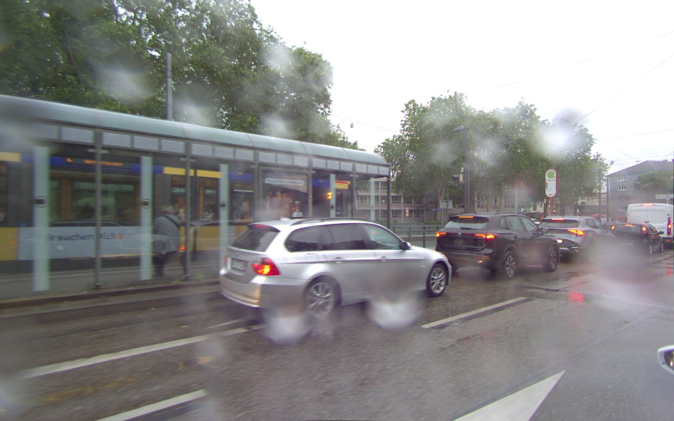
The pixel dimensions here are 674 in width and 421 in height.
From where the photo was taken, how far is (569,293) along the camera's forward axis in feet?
39.4

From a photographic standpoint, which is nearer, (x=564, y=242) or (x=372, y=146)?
(x=564, y=242)

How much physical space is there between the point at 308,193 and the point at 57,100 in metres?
4.78

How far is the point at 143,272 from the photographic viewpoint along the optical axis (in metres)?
5.99

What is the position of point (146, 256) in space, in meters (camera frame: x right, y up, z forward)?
(-3.42, -0.75, 6.12)

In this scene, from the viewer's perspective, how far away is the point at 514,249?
29.0ft

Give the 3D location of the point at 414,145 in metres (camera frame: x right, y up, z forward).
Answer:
(11.10, 9.64, 51.17)

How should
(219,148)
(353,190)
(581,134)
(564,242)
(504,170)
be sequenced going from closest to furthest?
(219,148) → (353,190) → (564,242) → (504,170) → (581,134)

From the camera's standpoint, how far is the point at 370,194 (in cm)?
950

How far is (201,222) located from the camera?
9.40m

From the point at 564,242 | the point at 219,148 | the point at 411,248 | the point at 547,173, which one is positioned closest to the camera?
the point at 411,248

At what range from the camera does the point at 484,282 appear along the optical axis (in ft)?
26.0

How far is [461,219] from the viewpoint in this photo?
28.8ft

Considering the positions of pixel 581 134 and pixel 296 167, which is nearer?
pixel 296 167

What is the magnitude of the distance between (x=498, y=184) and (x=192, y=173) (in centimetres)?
5287

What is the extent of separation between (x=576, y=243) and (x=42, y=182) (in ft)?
47.4

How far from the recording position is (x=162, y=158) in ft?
25.3

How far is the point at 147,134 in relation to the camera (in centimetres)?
602

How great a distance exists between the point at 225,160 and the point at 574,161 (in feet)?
242

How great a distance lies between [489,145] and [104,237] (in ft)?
196

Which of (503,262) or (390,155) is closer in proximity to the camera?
(503,262)

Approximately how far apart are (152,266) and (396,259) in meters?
4.61

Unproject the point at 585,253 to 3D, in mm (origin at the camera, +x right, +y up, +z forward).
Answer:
(8620, -1361, 12110)
